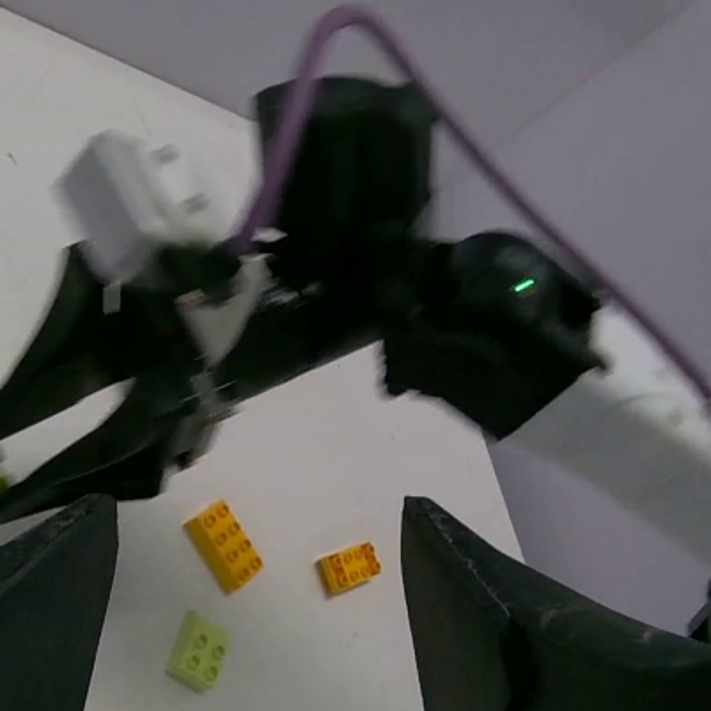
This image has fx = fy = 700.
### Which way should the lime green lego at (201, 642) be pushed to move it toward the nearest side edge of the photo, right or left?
Left.

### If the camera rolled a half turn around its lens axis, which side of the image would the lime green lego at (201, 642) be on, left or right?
Right.

